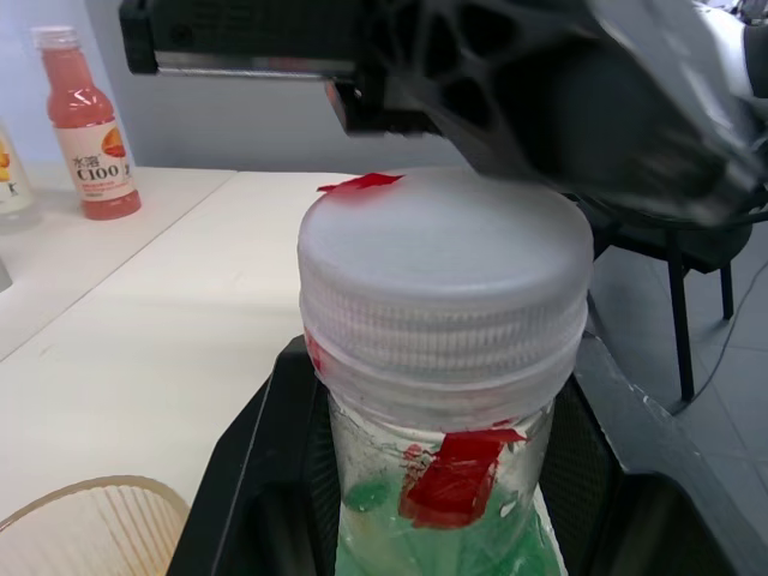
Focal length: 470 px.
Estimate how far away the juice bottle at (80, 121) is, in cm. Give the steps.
Actual span ≈ 6.0 cm
Edges: (56, 130), (113, 110)
Span in pixels = √((113 − 56)² + (130 − 110)²) = 60 px
Depth = focal length × actual span / span in pixels = 470 × 6.0 / 60 = 47.0 cm
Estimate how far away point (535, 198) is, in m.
0.071
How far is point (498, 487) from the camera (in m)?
0.064
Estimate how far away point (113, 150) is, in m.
0.513
